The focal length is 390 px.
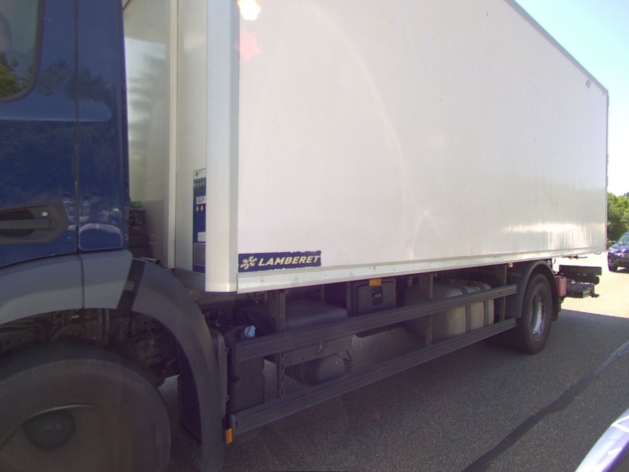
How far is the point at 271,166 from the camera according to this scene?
215cm

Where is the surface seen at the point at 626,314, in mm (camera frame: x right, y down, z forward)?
(5773, 1399, 7277)

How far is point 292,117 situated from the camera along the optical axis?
2.24m

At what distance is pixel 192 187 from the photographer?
7.89 ft

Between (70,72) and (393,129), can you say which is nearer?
(70,72)

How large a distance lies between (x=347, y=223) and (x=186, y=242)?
1.04 meters

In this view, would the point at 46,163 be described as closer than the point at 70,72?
Yes

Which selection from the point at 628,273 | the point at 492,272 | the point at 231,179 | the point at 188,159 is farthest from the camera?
the point at 628,273

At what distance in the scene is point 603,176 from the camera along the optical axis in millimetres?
6620

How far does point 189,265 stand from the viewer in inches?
94.6

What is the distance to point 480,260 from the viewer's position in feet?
12.4

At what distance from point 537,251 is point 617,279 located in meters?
10.9

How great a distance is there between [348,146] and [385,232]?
68cm

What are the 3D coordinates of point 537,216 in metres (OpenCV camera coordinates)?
(2.67, -0.22, 4.69)

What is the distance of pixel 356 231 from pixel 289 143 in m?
0.76

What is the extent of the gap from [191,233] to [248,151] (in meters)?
0.69

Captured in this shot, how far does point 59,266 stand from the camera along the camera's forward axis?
1.59m

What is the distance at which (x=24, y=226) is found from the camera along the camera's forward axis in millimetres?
1545

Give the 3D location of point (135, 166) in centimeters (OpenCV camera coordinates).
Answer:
(-83, -31, 180)

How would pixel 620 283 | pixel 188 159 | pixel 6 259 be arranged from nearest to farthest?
pixel 6 259
pixel 188 159
pixel 620 283

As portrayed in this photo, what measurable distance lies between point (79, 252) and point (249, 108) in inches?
41.2

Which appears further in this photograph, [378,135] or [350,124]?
[378,135]

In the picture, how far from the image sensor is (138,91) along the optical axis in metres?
1.80
